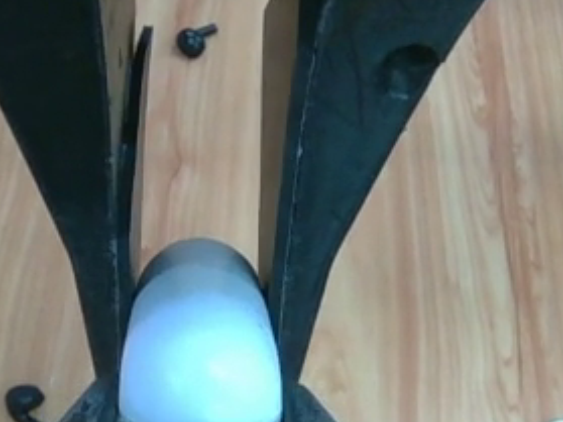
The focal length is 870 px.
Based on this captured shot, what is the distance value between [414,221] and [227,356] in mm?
375

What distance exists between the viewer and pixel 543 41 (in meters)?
0.57

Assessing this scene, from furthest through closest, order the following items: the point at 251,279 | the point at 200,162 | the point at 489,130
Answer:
the point at 489,130 → the point at 200,162 → the point at 251,279

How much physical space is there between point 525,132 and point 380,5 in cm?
44.4

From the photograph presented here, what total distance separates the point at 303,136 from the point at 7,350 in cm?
33.0

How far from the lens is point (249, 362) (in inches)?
4.68

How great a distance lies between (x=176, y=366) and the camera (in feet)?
0.38

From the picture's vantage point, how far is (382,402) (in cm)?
42.0

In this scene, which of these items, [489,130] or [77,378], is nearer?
[77,378]

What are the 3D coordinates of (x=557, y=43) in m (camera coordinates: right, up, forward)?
(0.171, 0.103, 0.573)

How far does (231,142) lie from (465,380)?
7.23 inches

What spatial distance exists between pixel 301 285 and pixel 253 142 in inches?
14.30

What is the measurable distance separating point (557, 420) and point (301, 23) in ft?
1.16

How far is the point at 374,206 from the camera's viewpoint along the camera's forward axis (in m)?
0.49

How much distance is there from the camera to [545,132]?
1.740 feet

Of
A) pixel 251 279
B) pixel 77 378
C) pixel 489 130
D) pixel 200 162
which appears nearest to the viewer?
pixel 251 279

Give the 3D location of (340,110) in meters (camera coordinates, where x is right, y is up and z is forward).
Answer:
(0.007, 0.013, 0.120)

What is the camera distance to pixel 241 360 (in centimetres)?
11.8

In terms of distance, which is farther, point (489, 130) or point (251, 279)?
point (489, 130)

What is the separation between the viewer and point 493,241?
0.48 meters

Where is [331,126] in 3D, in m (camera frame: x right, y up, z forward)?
(0.007, 0.011, 0.122)

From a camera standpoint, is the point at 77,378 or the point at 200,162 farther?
the point at 200,162

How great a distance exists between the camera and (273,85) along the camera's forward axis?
156 millimetres
